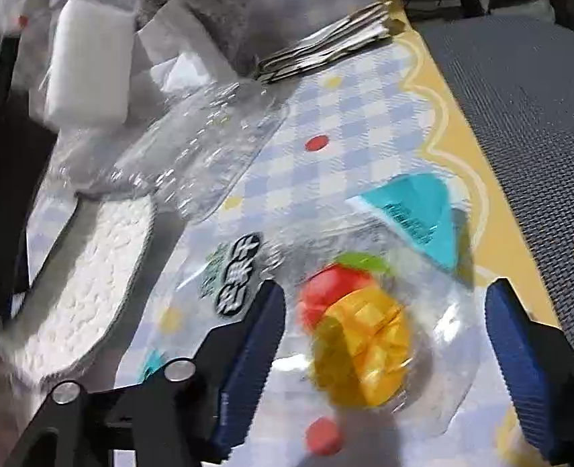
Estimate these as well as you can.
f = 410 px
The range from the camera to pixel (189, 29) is 0.281m.
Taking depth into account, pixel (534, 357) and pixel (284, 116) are 0.245m apart.
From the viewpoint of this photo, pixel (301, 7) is 0.333m away.
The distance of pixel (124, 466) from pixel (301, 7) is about 0.364m.
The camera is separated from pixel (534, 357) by 0.075m.
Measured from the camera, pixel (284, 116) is 0.287m away.
